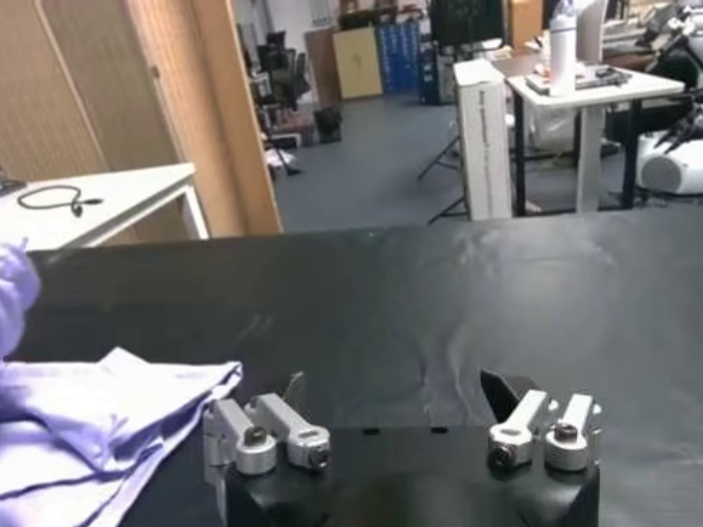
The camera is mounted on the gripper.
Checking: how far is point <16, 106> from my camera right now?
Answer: 2.187 m.
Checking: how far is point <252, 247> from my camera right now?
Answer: 0.699 m.
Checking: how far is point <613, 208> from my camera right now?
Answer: 2.257 m.
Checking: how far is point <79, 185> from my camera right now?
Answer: 1.359 m.
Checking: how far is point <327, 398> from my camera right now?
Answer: 0.383 m.
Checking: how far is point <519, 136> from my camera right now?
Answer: 2.089 m.
